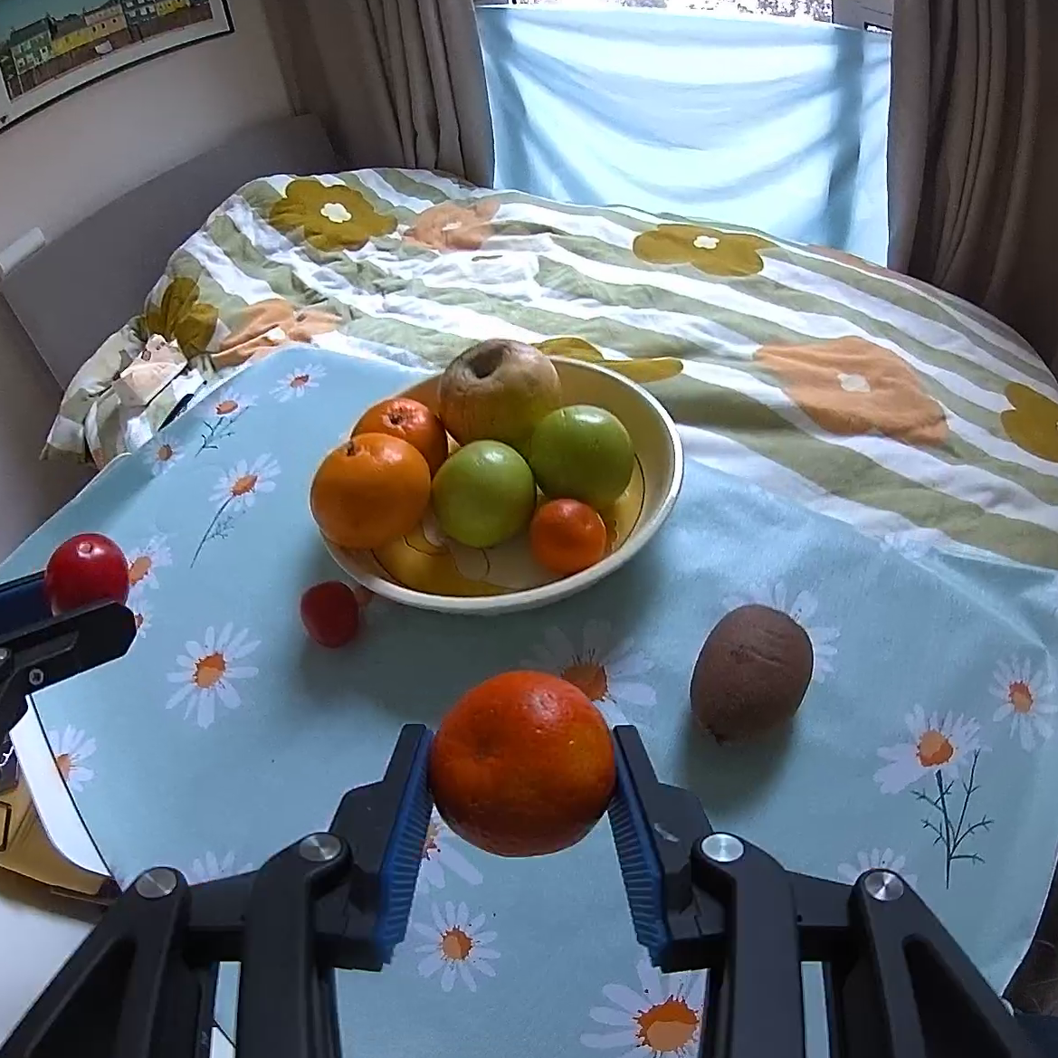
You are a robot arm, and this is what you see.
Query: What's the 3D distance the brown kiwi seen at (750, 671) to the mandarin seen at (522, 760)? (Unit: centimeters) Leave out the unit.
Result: 13.9
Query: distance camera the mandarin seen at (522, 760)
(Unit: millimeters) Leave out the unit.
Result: 98
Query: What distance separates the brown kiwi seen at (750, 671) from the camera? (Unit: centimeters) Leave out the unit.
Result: 20.3
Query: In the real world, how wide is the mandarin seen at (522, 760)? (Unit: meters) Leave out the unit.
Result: 0.036
